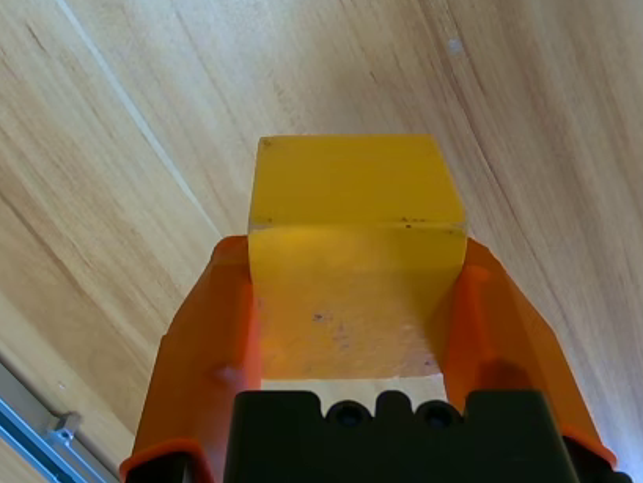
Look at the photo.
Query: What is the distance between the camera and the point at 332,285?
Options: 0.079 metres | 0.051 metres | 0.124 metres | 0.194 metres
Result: 0.124 metres
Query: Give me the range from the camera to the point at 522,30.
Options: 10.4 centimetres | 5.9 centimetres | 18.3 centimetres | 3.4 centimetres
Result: 18.3 centimetres
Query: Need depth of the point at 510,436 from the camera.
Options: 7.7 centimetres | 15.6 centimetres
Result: 7.7 centimetres
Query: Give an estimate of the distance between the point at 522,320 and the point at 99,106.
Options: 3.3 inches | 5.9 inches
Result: 5.9 inches
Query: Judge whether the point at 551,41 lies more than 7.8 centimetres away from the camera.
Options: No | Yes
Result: Yes
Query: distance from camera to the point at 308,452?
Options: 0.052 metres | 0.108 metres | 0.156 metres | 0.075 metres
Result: 0.075 metres
